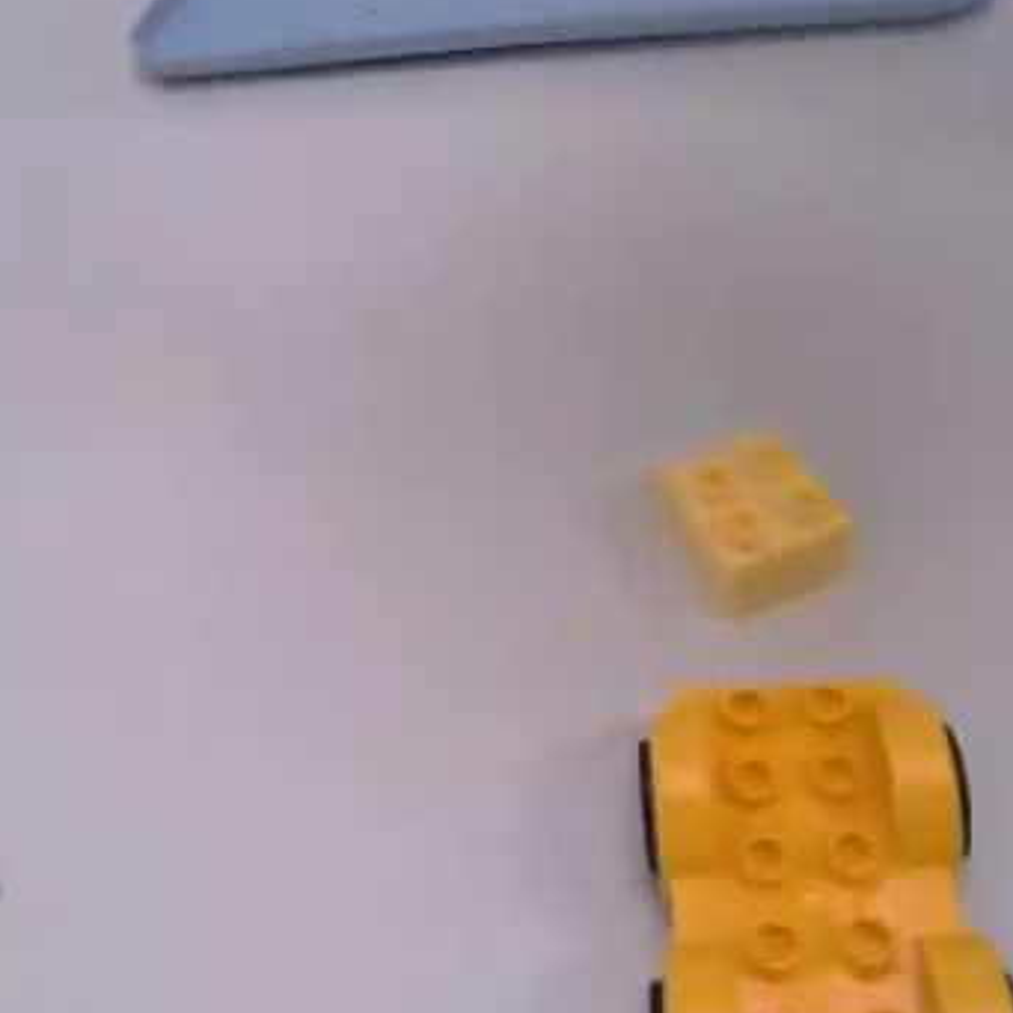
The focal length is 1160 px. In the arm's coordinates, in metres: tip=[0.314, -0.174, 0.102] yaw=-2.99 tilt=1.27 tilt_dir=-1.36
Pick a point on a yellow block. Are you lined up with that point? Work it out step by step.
Yellow block: at (761, 524)
Spot straight below the gripper: below the picture
Gap right in the picture ≈ 0.031 m
Gap up in the picture ≈ 0.140 m
Picture right, in the arm's axes = (cos(yaw), sin(yaw)) = (cos(-2.99), sin(-2.99)) = (-0.989, -0.151)
Picture up, in the arm's axes = (-sin(yaw), cos(yaw)) = (0.151, -0.989)
Move = gap right * picture right + gap up * picture up = 0.031 * (-0.989, -0.151) + 0.140 * (0.151, -0.989) = (-0.010, -0.143) m
Target = tip + move = (0.314, -0.174) + (-0.010, -0.143) = (0.304, -0.317) m
Distance to move = sqrt((-0.010)^2 + (-0.143)^2) = 0.143 m
Lined up (within 0.02 m)? 0.143 >= 0.02, so no
